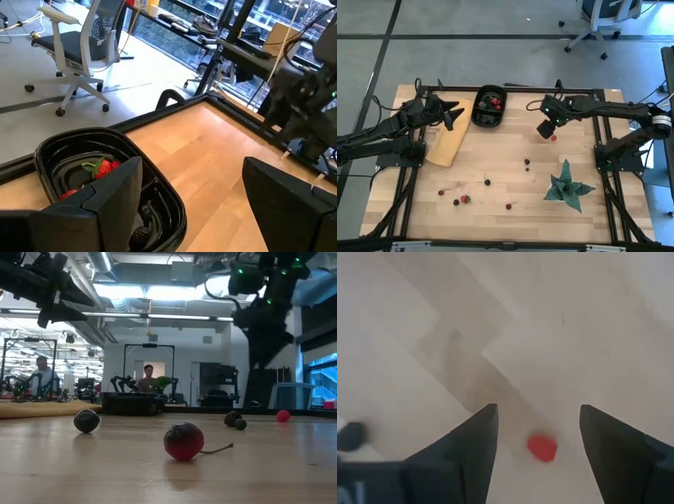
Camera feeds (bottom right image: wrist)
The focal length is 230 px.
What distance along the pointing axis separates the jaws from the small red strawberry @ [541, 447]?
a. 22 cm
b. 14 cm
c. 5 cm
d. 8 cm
d
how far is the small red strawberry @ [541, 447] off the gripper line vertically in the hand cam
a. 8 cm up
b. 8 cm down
b
